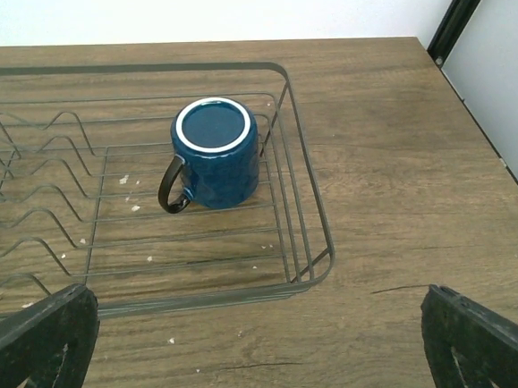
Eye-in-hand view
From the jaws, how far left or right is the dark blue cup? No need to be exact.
left 42 mm
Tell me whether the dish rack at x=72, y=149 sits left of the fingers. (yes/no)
yes
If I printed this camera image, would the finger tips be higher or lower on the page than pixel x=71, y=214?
lower
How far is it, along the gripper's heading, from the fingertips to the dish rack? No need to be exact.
344 mm
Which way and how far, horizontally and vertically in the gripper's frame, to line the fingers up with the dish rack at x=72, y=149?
left 239 mm, down 79 mm
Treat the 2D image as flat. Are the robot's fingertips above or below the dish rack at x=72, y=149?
below
